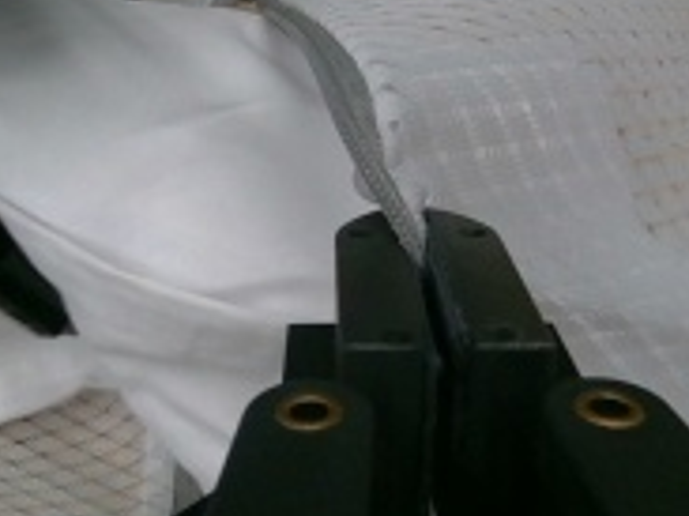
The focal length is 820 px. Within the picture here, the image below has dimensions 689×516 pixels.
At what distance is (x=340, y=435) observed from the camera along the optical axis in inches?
2.65

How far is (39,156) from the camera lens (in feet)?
0.497

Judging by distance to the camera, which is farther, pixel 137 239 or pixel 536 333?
pixel 137 239

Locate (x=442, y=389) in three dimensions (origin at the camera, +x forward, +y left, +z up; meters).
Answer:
(0.082, -0.010, -0.013)

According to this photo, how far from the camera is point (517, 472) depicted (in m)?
0.078

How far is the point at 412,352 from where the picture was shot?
7.7cm

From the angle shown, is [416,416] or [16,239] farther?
[16,239]

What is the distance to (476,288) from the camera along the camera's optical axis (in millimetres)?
87

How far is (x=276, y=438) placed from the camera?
67 millimetres

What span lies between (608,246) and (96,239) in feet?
0.454

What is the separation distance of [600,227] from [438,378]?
156 millimetres

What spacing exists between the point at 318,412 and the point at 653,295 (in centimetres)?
17.2

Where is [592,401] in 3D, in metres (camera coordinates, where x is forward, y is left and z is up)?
(0.072, -0.022, -0.012)

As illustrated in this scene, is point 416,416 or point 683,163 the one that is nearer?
point 416,416

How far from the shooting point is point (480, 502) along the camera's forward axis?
0.079 meters

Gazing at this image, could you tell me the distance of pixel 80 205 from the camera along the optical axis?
0.152 meters

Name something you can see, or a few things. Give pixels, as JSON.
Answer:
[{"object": "grey zipper", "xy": [344, 107]}]
